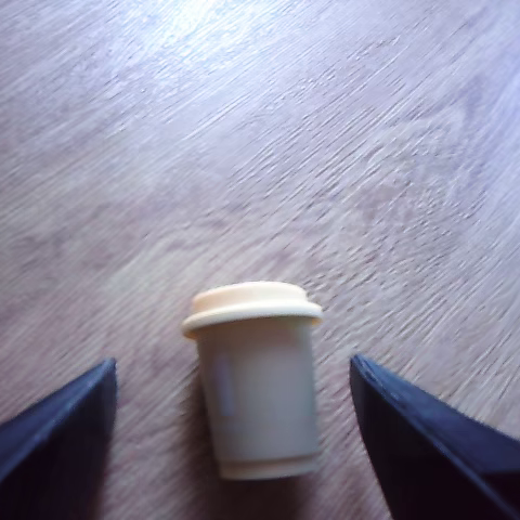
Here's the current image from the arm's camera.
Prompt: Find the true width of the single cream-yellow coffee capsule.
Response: About 2.8 centimetres.

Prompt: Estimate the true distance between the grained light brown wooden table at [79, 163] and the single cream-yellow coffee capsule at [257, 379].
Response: About 10.1 centimetres.

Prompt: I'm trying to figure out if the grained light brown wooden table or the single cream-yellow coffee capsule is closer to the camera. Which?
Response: The single cream-yellow coffee capsule.

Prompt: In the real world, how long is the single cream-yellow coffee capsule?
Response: About 4.5 centimetres.

